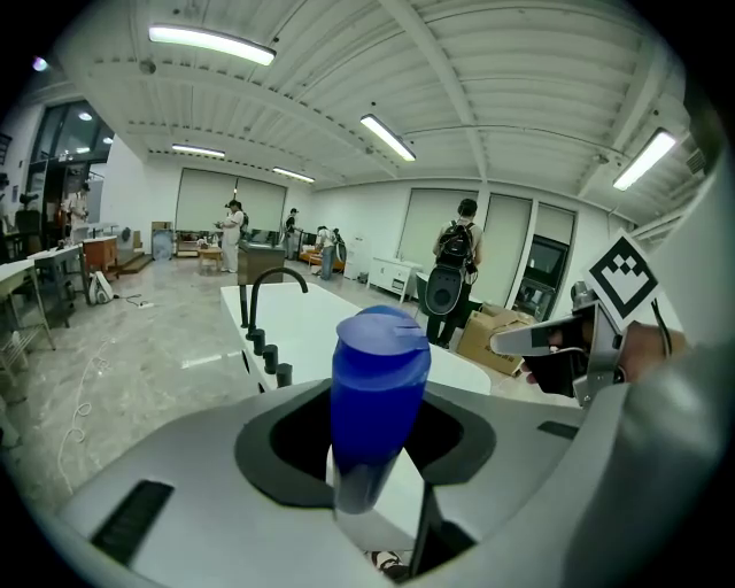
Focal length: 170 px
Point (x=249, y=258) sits 1.81 metres from the camera.
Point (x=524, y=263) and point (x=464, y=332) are 1.97 metres apart.
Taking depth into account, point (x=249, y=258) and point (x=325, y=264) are 2.20 metres apart.
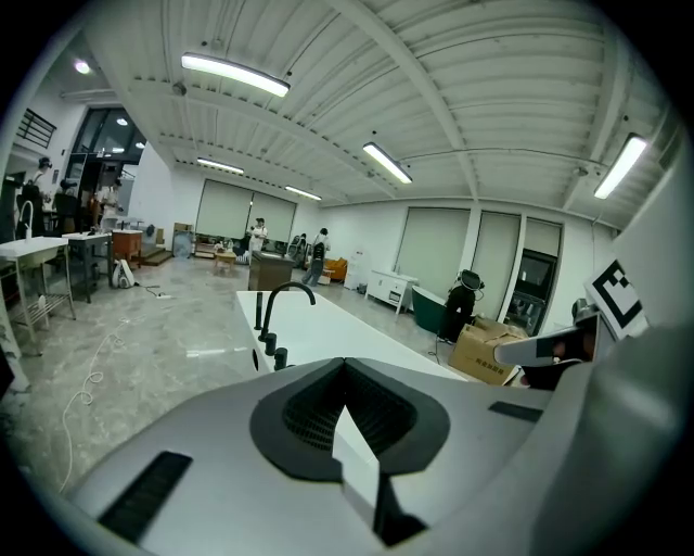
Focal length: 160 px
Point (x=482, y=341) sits 1.48 metres from the camera.
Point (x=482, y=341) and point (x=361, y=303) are 2.51 metres apart.
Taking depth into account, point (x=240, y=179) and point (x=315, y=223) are 2.93 metres apart.
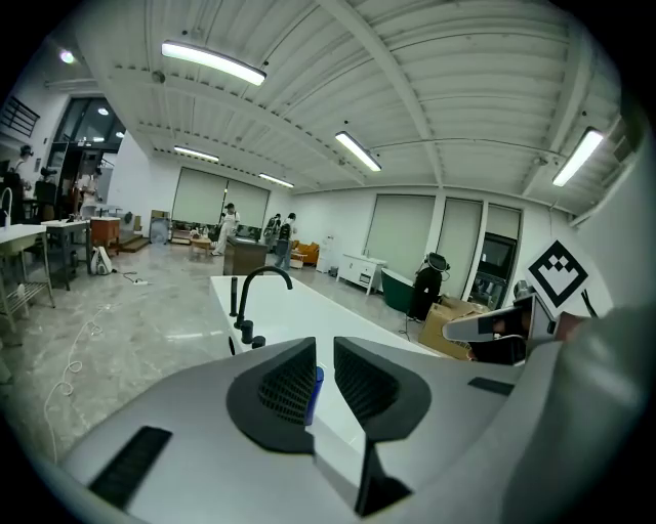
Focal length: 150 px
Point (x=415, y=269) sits 3.28 metres from the camera.
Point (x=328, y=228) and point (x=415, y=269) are 3.02 metres apart.
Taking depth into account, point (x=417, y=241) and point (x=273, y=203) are 4.88 metres apart.
